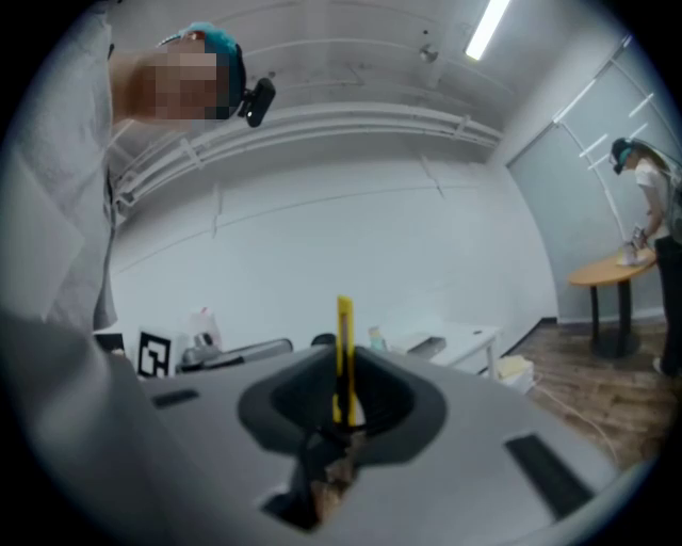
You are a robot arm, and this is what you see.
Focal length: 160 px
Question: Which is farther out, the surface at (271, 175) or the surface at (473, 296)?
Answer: Farther: the surface at (271, 175)

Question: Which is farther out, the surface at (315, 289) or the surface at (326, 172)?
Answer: Farther: the surface at (326, 172)

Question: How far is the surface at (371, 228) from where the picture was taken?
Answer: 1.42 metres from the camera.

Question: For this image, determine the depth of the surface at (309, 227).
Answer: Its depth is about 1.39 metres.

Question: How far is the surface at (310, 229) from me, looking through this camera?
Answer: It's 1.38 metres away.

